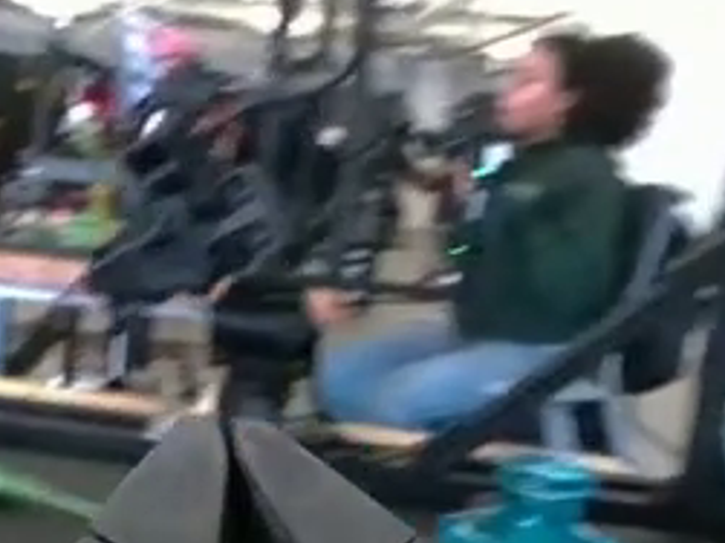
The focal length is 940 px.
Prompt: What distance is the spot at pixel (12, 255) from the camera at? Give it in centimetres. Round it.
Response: 180 centimetres

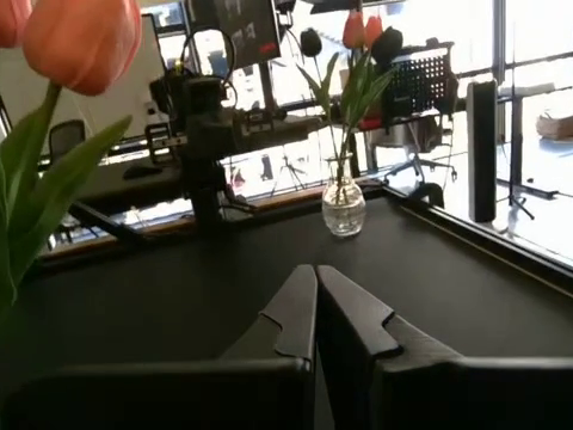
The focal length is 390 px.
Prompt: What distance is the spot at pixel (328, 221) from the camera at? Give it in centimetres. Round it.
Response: 68 centimetres

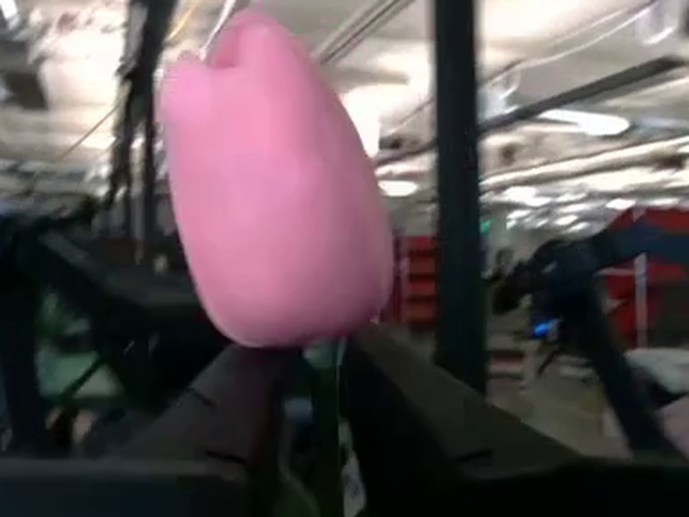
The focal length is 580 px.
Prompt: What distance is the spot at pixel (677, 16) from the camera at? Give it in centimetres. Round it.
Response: 425 centimetres

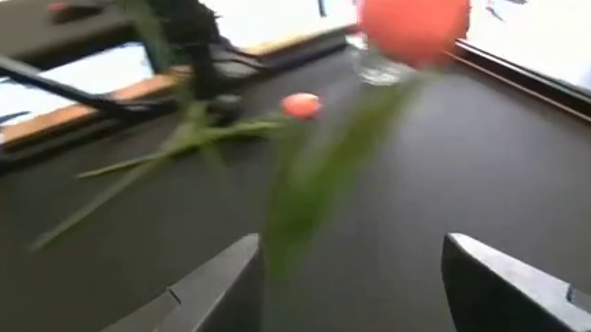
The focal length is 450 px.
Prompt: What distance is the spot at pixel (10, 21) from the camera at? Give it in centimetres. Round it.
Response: 120 centimetres

